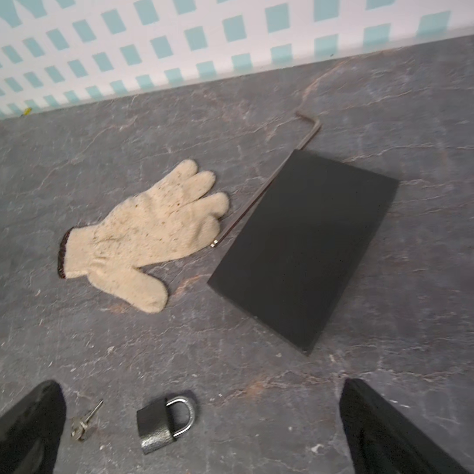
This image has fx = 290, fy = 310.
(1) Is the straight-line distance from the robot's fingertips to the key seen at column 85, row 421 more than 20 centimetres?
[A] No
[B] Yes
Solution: [B] Yes
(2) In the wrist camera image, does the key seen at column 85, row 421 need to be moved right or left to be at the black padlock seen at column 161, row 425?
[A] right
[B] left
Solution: [A] right
